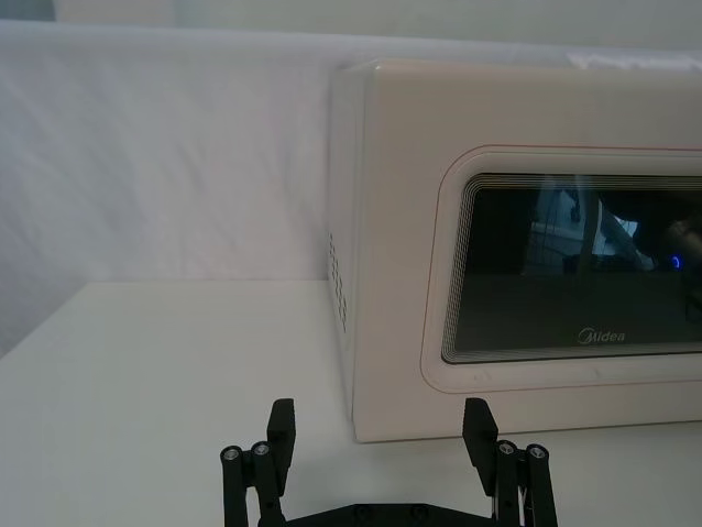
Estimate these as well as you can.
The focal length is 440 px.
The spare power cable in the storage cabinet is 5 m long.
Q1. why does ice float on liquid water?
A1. Ice is less dense than liquid water because water expands when it freezes.

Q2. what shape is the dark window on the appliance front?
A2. rectangle with rounded corners

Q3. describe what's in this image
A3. A black two-fingered gripper is in front of a light-coloured Midea microwave on a white table, with a white cloth hanging behind it.

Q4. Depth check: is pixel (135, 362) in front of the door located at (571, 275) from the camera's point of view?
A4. No

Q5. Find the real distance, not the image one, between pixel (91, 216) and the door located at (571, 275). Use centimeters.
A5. About 51.5 cm

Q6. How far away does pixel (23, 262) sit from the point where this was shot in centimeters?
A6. About 52.9 cm

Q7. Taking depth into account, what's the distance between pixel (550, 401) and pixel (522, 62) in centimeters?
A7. About 38.2 cm

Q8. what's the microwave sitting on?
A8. a white table

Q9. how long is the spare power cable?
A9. 5 m

